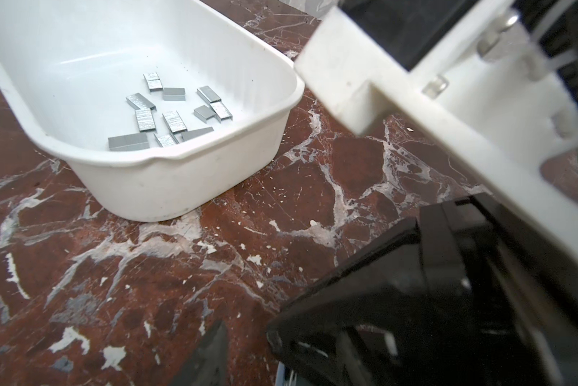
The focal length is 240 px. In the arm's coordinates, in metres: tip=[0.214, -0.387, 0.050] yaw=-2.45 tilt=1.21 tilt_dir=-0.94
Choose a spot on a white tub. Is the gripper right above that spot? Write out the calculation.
White tub: pixel (69, 38)
Going straight down, the gripper lands at: (273, 345)
Gap right in the image ≈ -0.204 m
Gap up in the image ≈ 0.240 m
Image right, in the arm's axes = (cos(yaw), sin(yaw)) = (cos(-2.45), sin(-2.45)) = (-0.770, -0.638)
Image up, in the arm's axes = (-sin(yaw), cos(yaw)) = (0.638, -0.770)
Move = gap right * image right + gap up * image up = -0.204 * (-0.770, -0.638) + 0.240 * (0.638, -0.770) = (0.310, -0.055) m
Goal = tip + move = (0.214, -0.387) + (0.310, -0.055) = (0.524, -0.442) m
Length of the move = sqrt(0.310^2 + (-0.055)^2) = 0.315 m
Lined up (within 0.02 m)? 0.315 >= 0.02, so no
